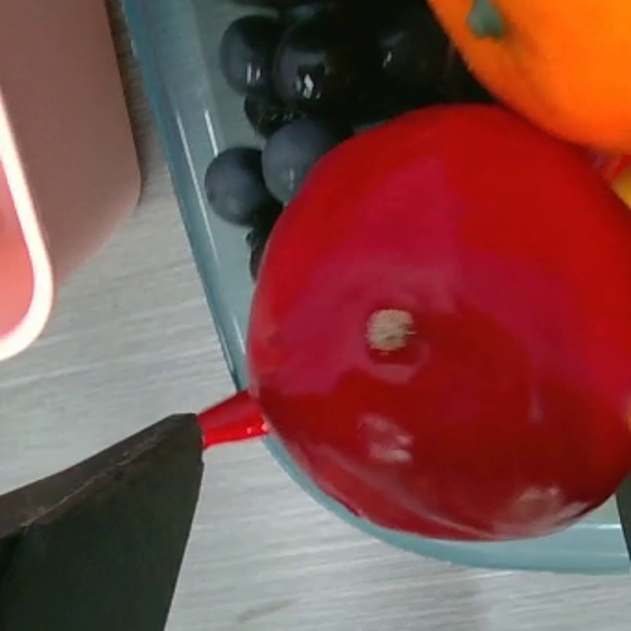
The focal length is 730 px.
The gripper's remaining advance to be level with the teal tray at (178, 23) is 2.8 inches.
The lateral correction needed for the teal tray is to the left.
